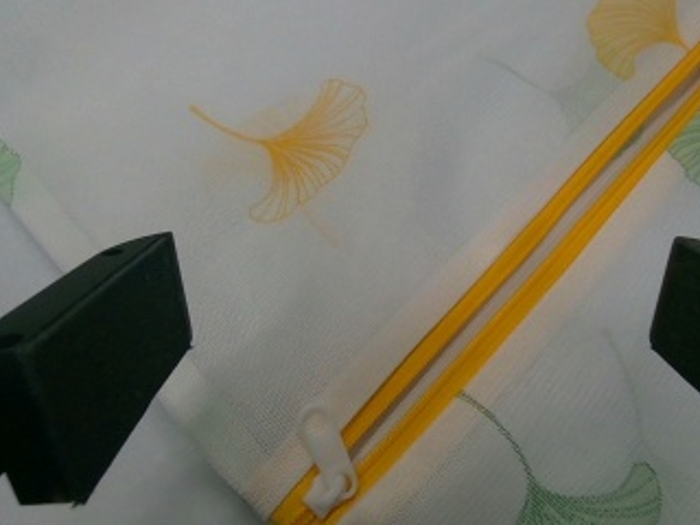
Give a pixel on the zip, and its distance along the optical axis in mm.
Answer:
[545, 230], 138 mm

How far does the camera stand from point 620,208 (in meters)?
0.140

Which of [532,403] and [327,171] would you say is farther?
[327,171]

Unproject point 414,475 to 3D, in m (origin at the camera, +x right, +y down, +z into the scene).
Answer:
(0.016, 0.052, 0.115)

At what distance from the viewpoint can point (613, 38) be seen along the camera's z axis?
16.7 cm

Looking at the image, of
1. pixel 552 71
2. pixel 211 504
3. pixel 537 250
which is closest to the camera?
pixel 211 504

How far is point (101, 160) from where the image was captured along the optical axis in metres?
0.158

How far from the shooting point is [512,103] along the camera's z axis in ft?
0.518

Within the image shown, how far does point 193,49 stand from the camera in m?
0.176

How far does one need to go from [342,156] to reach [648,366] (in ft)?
0.355

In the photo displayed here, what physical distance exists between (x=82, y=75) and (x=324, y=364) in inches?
5.30

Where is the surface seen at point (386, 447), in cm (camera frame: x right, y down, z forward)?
(0.9, 4.6, 11.7)

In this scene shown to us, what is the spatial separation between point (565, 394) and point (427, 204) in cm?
6.7

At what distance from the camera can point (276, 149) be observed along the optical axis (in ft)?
0.512

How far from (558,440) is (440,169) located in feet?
0.280

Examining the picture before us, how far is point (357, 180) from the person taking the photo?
150mm

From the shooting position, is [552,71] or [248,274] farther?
[552,71]

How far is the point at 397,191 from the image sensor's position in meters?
0.147
